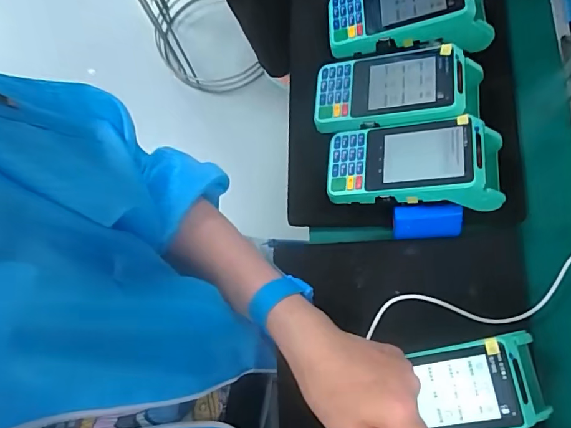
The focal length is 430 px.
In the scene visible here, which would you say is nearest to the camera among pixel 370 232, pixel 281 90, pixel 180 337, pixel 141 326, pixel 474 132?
pixel 141 326

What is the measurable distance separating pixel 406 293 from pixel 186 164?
0.819ft

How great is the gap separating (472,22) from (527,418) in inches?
14.63

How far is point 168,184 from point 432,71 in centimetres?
27.5

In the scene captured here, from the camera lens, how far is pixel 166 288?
1.076ft

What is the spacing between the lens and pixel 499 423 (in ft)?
1.066

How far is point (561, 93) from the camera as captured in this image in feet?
1.559

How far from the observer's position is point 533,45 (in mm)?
514

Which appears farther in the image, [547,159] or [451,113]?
[547,159]

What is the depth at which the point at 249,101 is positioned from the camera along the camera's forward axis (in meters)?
1.342

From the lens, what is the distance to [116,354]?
0.947ft

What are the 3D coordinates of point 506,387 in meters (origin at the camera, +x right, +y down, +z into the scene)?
(0.184, 0.145, 0.329)

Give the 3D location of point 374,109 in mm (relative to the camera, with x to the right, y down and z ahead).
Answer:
(90, -102, 430)

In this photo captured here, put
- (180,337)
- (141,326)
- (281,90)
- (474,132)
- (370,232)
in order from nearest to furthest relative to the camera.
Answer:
1. (141,326)
2. (180,337)
3. (474,132)
4. (370,232)
5. (281,90)

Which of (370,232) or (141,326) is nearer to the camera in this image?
(141,326)

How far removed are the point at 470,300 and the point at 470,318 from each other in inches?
0.70

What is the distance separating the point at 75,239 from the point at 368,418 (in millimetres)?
232

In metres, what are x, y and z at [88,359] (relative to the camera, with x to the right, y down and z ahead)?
(-0.117, 0.089, 0.271)

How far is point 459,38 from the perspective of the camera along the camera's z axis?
17.33 inches

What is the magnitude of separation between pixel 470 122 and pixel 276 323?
0.254 m

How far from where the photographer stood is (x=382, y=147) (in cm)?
42.5

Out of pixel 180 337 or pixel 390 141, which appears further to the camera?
pixel 390 141

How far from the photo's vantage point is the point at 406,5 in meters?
0.453
